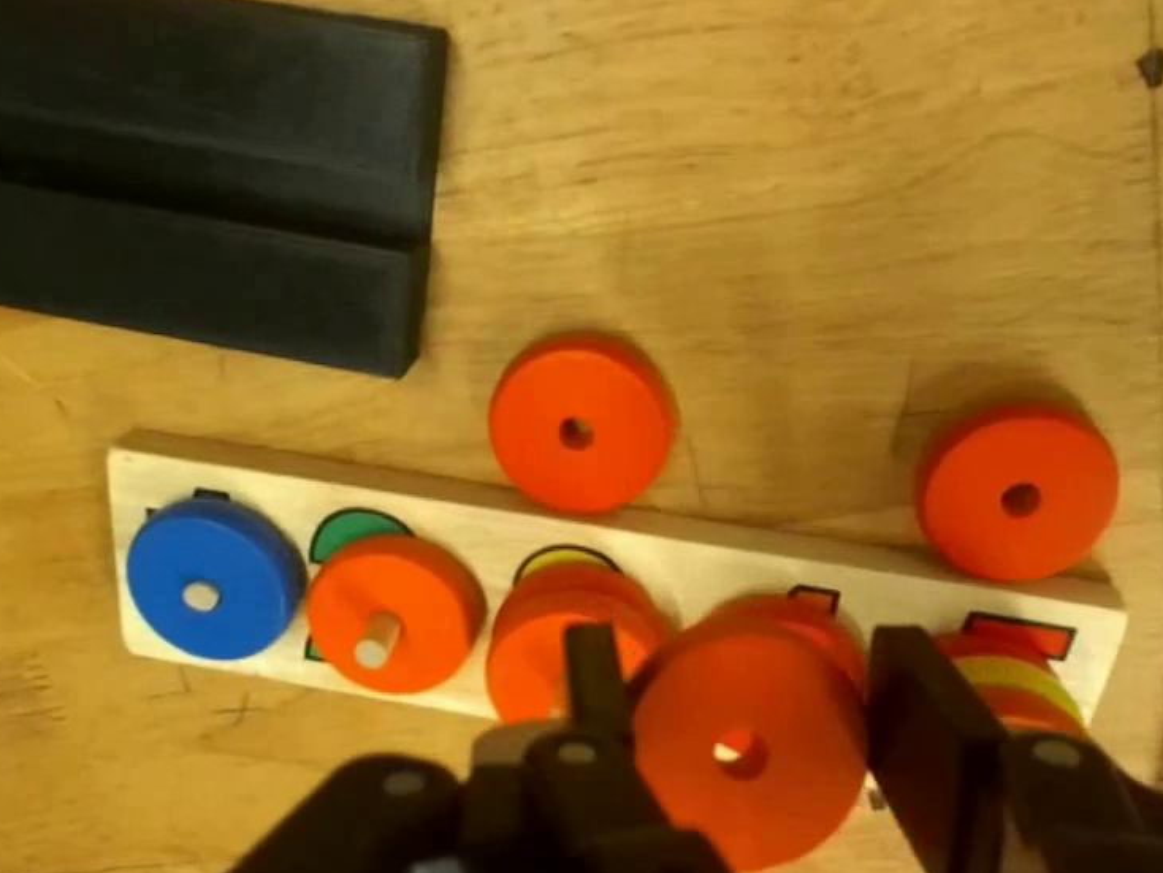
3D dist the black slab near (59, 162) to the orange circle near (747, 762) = 17 cm
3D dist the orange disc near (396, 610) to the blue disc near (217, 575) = 4 cm
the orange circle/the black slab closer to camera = the orange circle
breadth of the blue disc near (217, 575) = 4 cm
